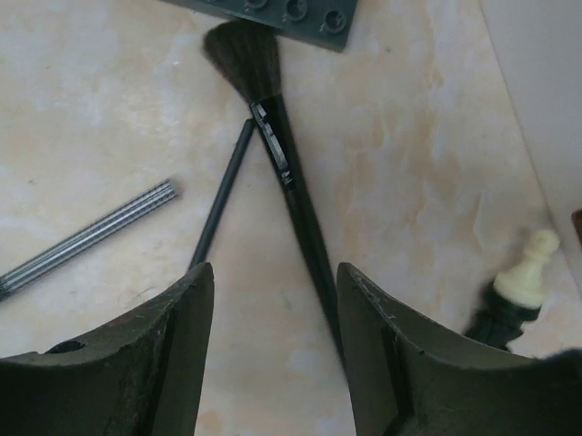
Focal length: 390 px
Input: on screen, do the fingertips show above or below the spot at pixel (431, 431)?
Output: The fingertips appear above the spot at pixel (431, 431) in the shot.
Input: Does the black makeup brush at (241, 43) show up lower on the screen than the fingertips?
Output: No.
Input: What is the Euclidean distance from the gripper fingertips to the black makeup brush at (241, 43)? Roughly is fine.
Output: I'd put it at 0.09 metres.
